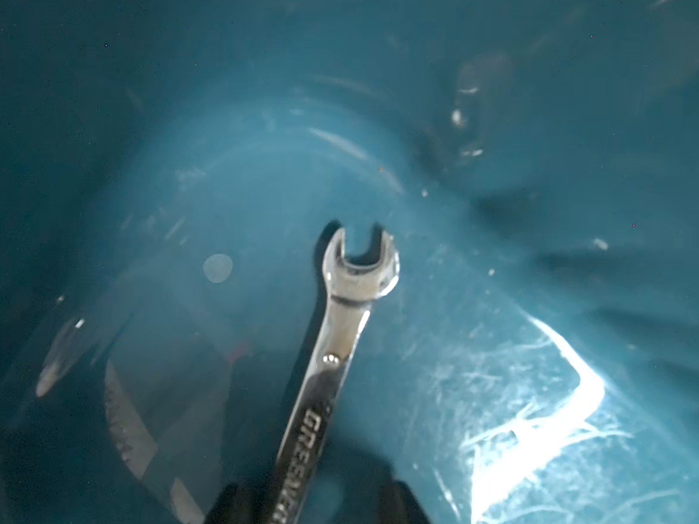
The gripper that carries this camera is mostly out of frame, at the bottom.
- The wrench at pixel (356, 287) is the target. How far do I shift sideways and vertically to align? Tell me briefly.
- 0.8 cm right and 4.7 cm up should do it.
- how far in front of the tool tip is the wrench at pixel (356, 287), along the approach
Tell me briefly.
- Roughly 1.3 cm ahead of the tips.
